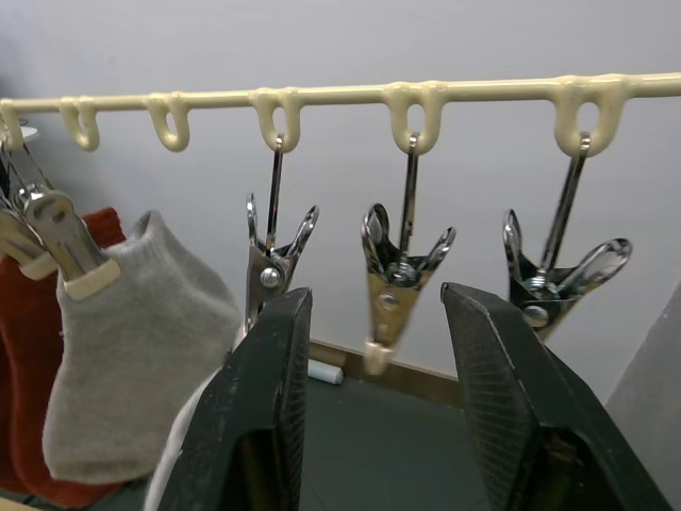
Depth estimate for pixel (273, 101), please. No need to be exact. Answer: About 18 cm.
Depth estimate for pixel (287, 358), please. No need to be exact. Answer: About 7 cm.
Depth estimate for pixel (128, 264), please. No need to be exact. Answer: About 20 cm.
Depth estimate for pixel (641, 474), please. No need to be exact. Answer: About 6 cm.
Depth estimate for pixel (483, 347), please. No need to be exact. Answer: About 8 cm.
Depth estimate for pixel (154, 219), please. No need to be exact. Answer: About 22 cm.
